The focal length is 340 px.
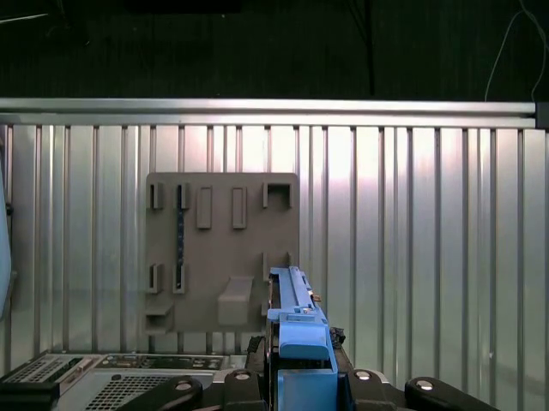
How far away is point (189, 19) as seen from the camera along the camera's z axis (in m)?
1.274

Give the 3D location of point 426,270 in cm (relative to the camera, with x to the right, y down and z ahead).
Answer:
(21.2, 8.5, 47.0)

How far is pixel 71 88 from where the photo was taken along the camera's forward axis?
1.267 m

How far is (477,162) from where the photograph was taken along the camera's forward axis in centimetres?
47.3

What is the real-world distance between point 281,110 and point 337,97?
34.51 inches

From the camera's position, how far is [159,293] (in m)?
0.449

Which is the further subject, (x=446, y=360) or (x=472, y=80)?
(x=472, y=80)

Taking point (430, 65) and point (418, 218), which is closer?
point (418, 218)

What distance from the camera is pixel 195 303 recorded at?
45.6cm

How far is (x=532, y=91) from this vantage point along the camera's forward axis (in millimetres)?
1304

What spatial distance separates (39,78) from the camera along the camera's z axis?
4.153 feet

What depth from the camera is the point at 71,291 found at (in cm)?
46.2

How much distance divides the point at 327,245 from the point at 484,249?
22.1 centimetres

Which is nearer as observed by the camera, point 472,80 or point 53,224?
point 53,224

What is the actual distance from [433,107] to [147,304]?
0.476 meters

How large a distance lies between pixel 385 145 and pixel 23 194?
0.504 metres

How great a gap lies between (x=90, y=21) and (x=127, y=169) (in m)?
1.152

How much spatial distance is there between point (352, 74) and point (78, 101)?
3.449ft

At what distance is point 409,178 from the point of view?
472mm

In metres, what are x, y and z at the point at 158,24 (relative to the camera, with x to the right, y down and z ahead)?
(-0.441, -0.702, 1.273)

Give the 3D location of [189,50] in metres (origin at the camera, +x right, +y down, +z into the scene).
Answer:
(-0.322, -0.598, 1.270)
